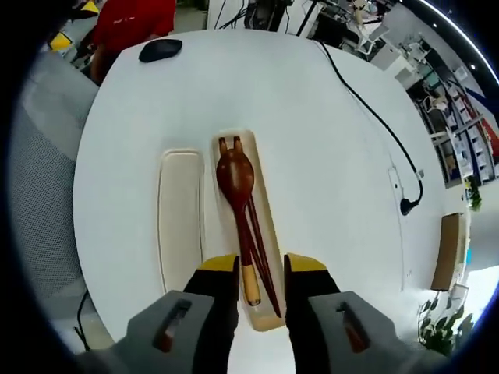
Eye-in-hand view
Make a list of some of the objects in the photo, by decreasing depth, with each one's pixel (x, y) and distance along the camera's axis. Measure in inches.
1. beige case lid: [180, 189], 6.9 in
2. brown wooden spoon: [235, 174], 6.8 in
3. brown wooden chopstick: [265, 272], 6.4 in
4. beige cutlery case: [262, 316], 5.8 in

